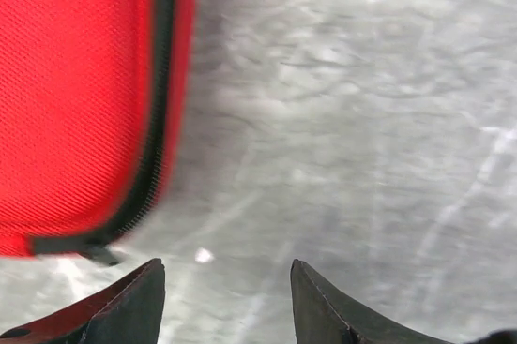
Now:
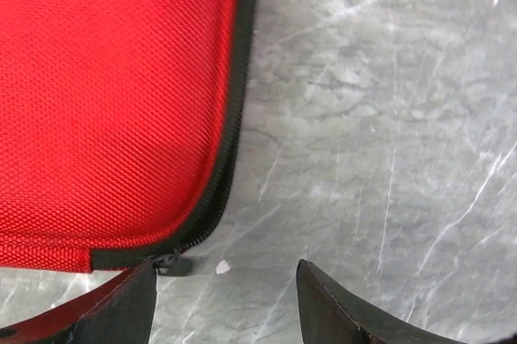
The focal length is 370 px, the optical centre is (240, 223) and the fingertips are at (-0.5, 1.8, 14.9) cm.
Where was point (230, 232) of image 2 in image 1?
[209, 220]
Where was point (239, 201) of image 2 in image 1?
[216, 189]
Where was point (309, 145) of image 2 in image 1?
[287, 128]
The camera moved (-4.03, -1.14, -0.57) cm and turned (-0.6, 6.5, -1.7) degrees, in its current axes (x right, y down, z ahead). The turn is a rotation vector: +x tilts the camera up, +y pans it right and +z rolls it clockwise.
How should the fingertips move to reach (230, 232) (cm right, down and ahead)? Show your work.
In image 1: (209, 220)
Lens distortion: small
Without the rotation = (209, 220) rotated by (0.6, -6.5, 1.7) degrees = (166, 214)
Shift in x = 166 - 230 = -64 px
Pixels from centre = 166 - 240 = -74 px
Depth = (focal length · move right - pixels from centre · move ahead) / shift = (370 · (-4.03) - (-74) · (-0.57)) / (-64) = (-1491.1 - 42.18) / (-64) = -1533.28 / (-64) = 24.0 cm
Right of the camera = (x - centre x) · depth / focal length = (230 - 240) · 24.0 / 370 = -0.6 cm
Down from the camera = (y - centre y) · depth / focal length = (232 - 223) · 24.0 / 370 = 0.6 cm
Offset = (right, down, depth) - fingertips = (-0.6, 0.6, 24.0) - (-0.5, 1.8, 14.9) = (-0.1, -1.2, 9.1) cm
Between the fingers? no
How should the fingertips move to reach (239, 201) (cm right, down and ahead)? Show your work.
In image 1: (216, 189)
Lens distortion: small
Without the rotation = (216, 189) rotated by (0.6, -6.5, 1.7) degrees = (174, 183)
Shift in x = 174 - 239 = -65 px
Pixels from centre = 174 - 240 = -66 px
Depth = (focal length · move right - pixels from centre · move ahead) / shift = (370 · (-4.03) - (-66) · (-0.57)) / (-65) = (-1491.1 - 37.62) / (-65) = -1528.72 / (-65) = 23.5 cm
Right of the camera = (x - centre x) · depth / focal length = (239 - 240) · 23.5 / 370 = -0.1 cm
Down from the camera = (y - centre y) · depth / focal length = (201 - 223) · 23.5 / 370 = -1.4 cm
Offset = (right, down, depth) - fingertips = (-0.1, -1.4, 23.5) - (-0.5, 1.8, 14.9) = (0.4, -3.2, 8.6) cm
Between the fingers? no
